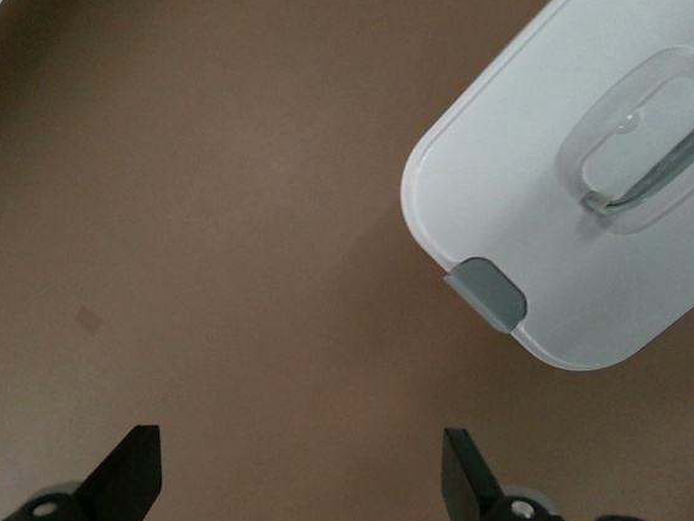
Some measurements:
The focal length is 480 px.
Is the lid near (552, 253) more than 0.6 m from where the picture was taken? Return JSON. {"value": false}
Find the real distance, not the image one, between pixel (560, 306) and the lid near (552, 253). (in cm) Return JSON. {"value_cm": 4.2}
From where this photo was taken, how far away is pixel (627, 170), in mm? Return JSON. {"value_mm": 340}
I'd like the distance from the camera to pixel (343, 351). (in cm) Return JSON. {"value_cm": 52.8}
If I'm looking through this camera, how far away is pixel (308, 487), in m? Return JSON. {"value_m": 0.566}
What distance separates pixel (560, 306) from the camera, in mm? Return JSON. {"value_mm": 362}
